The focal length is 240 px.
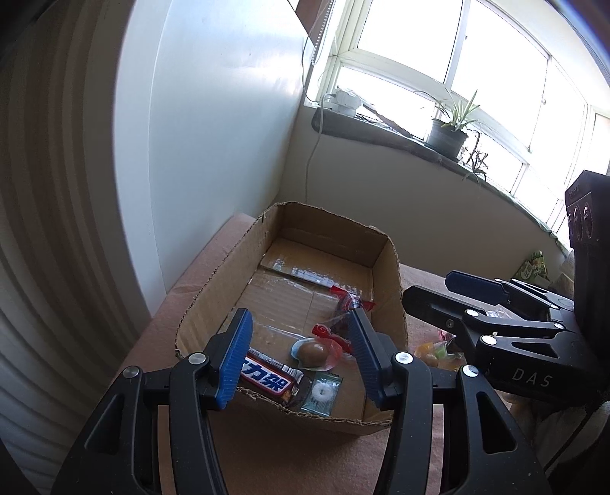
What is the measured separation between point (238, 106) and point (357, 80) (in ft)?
4.14

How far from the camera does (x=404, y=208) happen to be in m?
0.73

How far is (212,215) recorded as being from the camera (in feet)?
1.03

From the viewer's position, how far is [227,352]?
8.3 centimetres

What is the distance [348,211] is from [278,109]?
0.43m

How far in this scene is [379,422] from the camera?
0.12m

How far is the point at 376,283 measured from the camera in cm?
30.4

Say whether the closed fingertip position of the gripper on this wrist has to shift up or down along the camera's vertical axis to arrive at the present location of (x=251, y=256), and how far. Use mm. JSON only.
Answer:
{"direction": "up", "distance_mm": 31}

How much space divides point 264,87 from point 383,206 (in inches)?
21.84

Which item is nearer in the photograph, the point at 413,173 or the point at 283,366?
the point at 283,366

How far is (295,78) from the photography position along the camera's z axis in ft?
1.49

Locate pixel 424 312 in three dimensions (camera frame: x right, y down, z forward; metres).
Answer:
(0.072, 0.035, 0.121)

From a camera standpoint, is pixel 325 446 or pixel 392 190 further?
pixel 392 190

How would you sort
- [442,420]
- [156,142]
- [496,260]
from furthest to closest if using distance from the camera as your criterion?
[496,260]
[442,420]
[156,142]

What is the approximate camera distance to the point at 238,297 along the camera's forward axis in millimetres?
247

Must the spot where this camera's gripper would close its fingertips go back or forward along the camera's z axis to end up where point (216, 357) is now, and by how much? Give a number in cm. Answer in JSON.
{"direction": "back", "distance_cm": 5.1}

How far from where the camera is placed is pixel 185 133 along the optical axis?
0.18m

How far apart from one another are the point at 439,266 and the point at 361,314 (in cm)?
89.6

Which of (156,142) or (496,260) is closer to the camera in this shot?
(156,142)

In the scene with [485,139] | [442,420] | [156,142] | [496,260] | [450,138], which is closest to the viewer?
[156,142]

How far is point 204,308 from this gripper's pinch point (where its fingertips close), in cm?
9.0

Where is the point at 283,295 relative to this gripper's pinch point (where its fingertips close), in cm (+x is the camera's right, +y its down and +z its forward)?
(-1.9, 1.3, 13.6)

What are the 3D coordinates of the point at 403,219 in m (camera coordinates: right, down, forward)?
(0.358, -0.118, 0.752)

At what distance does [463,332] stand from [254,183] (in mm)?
459

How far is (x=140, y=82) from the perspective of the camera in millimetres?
90

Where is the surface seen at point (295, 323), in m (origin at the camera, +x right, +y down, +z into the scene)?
(-0.006, 0.073, 0.238)

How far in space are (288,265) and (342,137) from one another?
1.730 ft
